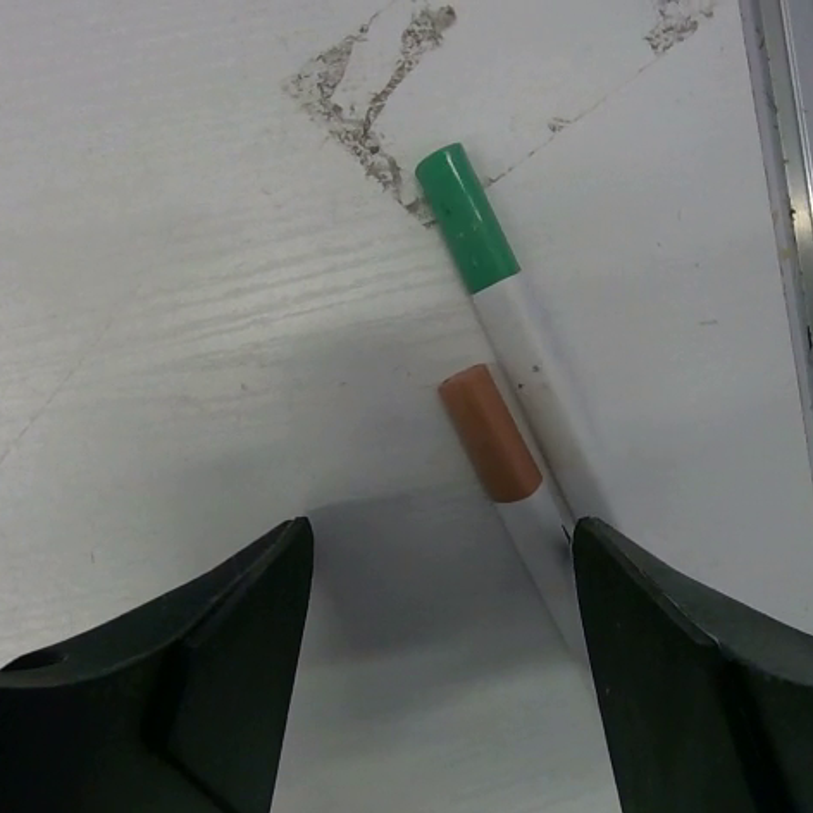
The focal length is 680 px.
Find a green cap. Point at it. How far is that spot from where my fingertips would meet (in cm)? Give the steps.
Where the fingertips would meet: pixel (439, 506), depth ≈ 14.9 cm
Green cap: pixel (484, 257), depth ≈ 14.9 cm
Ahead = object depth − fingertip depth = 14.9 − 14.9 = 0.0 cm
Right of the fingertips ≈ 1.0 cm
Down from the fingertips ≈ -5.4 cm
Total distance = √(ahead² + right² + down²) = √(0.0² + 1.0² + (-5.4)²) = 5.5 cm
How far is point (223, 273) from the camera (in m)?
0.15
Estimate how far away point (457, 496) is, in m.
0.16
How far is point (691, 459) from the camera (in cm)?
16.8
